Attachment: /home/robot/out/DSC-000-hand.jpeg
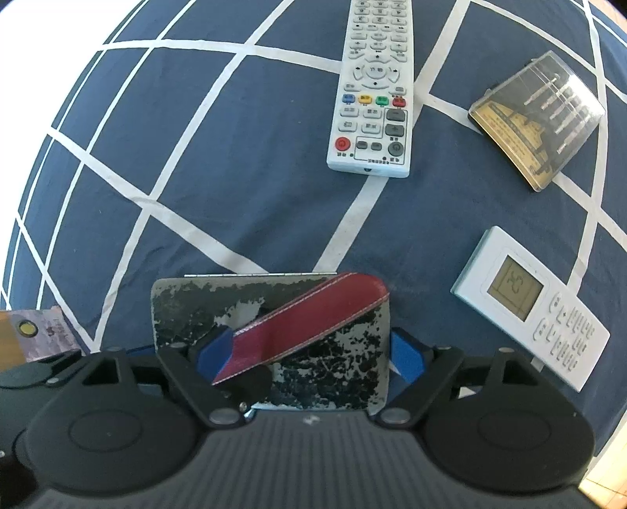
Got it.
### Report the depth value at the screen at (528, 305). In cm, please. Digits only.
12.6

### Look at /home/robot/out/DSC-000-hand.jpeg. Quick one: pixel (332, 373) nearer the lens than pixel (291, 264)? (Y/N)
Y.

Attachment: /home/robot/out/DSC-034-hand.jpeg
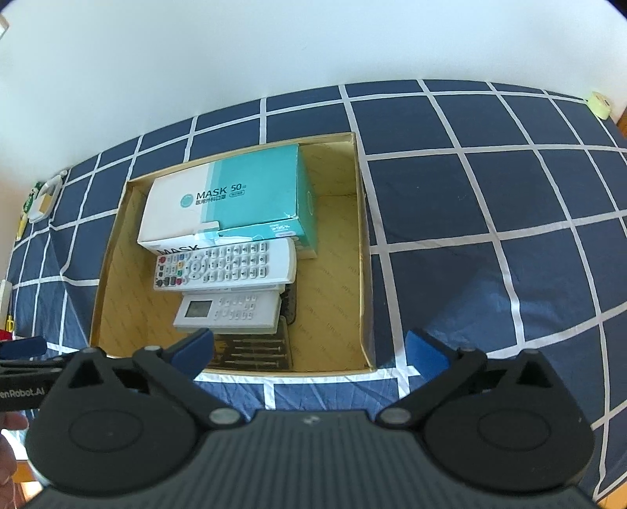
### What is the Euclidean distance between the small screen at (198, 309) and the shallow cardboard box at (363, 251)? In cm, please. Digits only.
19.0

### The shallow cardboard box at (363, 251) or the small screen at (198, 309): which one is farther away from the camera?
small screen

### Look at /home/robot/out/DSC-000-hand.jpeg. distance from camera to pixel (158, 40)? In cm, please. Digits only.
23.4

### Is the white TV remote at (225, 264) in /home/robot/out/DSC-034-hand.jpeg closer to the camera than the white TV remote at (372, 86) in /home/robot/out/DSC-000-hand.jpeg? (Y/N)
N.

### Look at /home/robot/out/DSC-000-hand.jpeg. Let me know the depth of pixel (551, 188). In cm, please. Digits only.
13.9

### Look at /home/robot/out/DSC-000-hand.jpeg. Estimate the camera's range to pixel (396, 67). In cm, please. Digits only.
14.8

